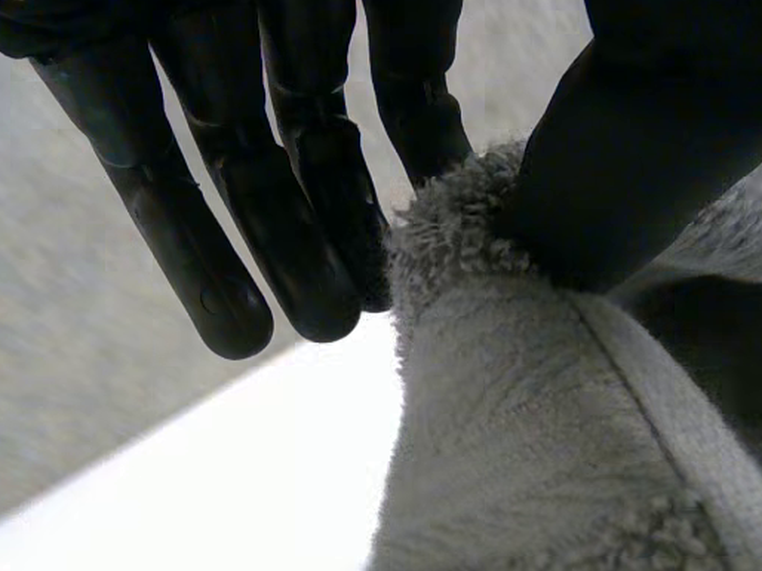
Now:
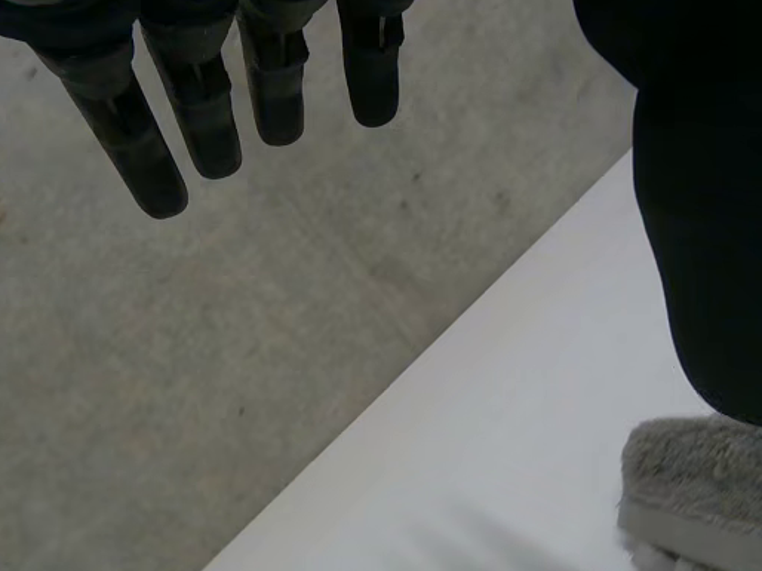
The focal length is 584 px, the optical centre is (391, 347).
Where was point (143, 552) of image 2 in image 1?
out of view
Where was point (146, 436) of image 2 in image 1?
out of view
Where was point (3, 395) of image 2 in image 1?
out of view
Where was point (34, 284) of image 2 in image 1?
out of view
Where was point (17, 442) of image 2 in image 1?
out of view
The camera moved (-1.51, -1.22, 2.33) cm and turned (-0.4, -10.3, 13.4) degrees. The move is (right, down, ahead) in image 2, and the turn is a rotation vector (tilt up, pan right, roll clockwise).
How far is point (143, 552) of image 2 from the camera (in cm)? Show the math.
Same point in image 1: out of view, so can't triangulate
Estimated depth ≈ 62.3 cm
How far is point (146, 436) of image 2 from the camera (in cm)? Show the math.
Same point in image 1: out of view, so can't triangulate
Estimated depth ≈ 61.9 cm
